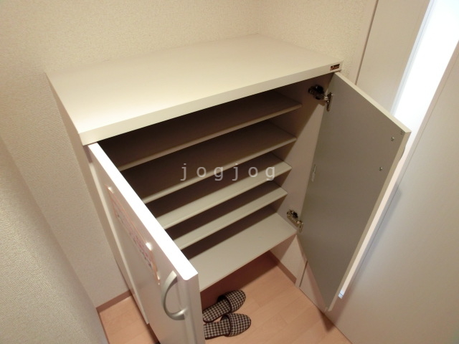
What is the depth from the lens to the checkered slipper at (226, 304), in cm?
152.4
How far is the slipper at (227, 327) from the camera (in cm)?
143.9
